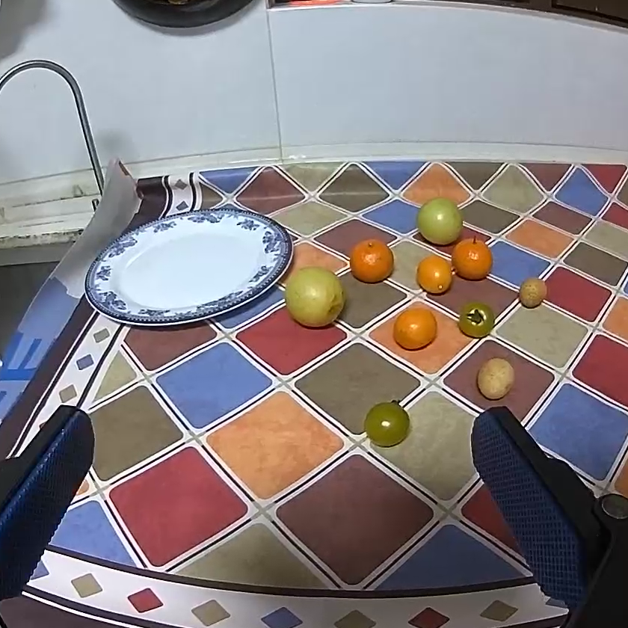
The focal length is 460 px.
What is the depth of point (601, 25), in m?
0.463
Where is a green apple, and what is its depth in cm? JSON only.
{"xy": [439, 221], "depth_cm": 45.4}
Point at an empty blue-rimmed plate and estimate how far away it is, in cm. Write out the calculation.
Pixel: (188, 264)
Edge pixels: (85, 287), (293, 247)
Size in the image = sqrt((293 - 85)^2 + (287 - 247)^2) = 212 px
Actual size: about 22.1 cm
Depth = focal length * actual size / size in the image = 460 * 22.1 / 212 = 48.0 cm
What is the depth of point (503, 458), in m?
0.087
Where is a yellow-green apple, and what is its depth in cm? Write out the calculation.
Pixel: (314, 296)
Edge pixels: (284, 297), (345, 297)
Size in the image = 345 - 284 = 61 px
Actual size: about 4.9 cm
Depth = focal length * actual size / size in the image = 460 * 4.9 / 61 = 37.0 cm
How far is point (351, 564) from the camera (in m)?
0.214
